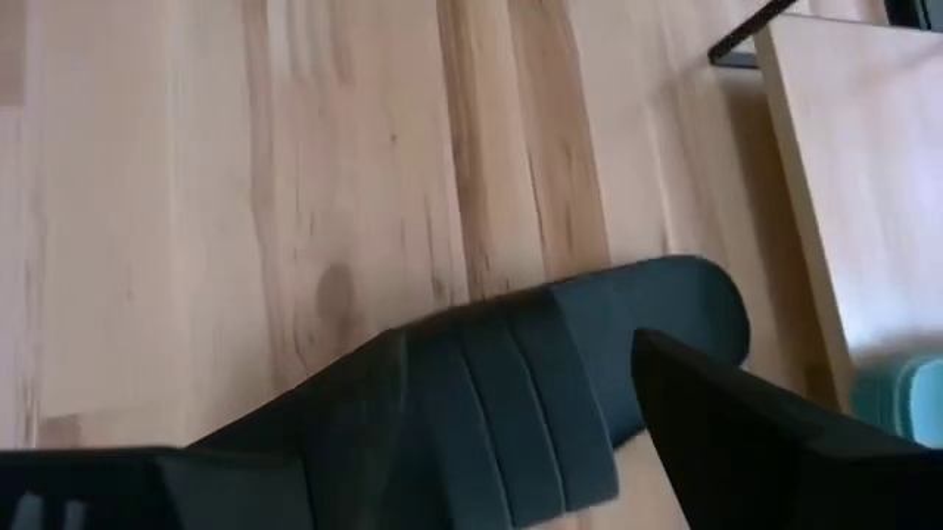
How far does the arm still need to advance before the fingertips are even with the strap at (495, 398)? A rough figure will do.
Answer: 7 cm along the approach axis.
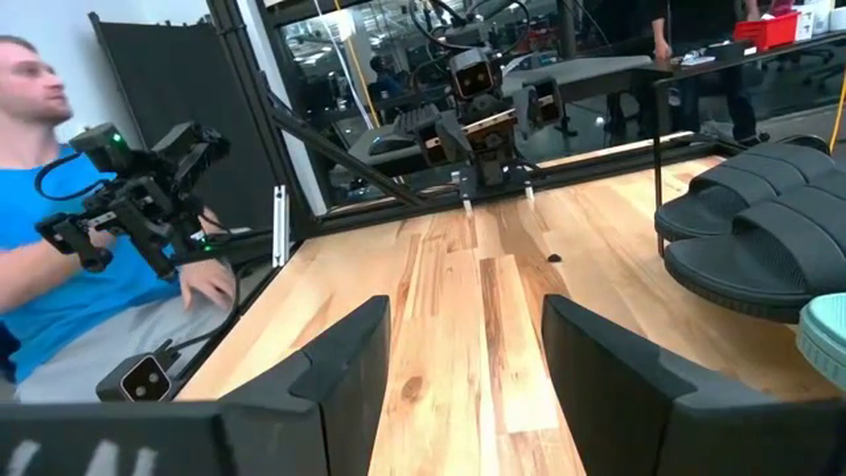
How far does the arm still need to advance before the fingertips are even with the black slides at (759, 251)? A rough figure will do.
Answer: 18 cm along the approach axis.
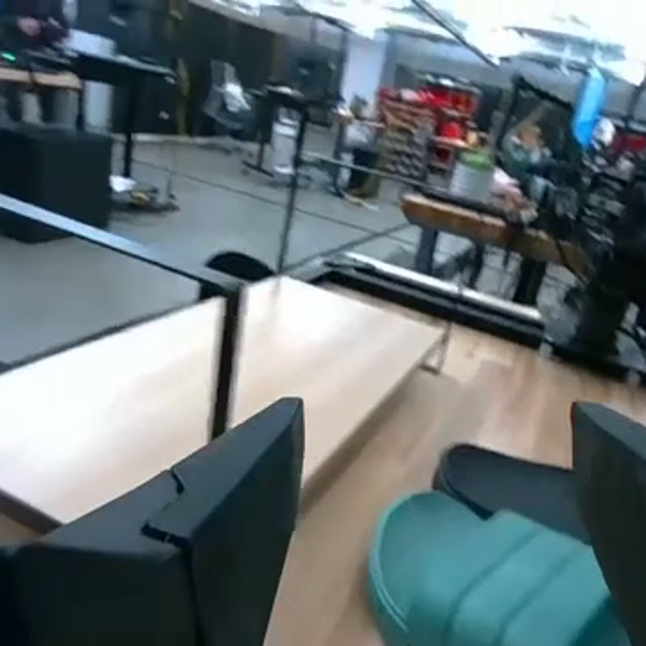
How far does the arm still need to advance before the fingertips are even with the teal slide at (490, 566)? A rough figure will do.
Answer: 13 cm along the approach axis.
